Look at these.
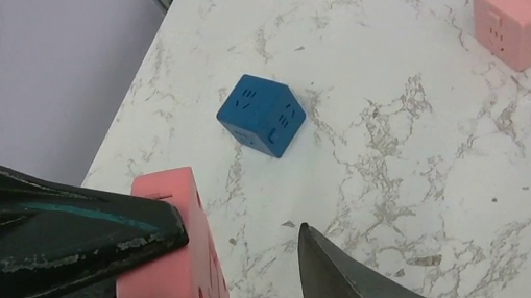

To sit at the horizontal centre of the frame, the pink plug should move left.
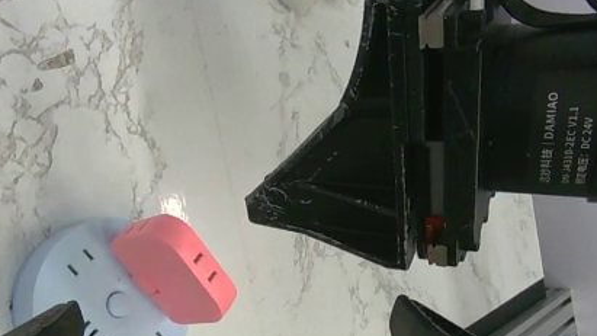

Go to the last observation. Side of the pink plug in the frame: left.
